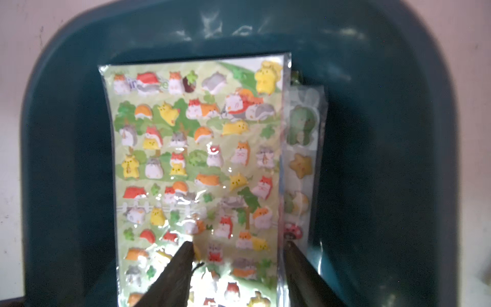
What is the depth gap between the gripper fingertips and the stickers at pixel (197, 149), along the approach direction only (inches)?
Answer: 1.1in
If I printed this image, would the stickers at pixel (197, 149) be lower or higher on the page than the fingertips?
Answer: higher
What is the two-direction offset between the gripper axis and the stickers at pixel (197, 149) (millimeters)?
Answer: left 24mm / up 46mm
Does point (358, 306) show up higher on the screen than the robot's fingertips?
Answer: no
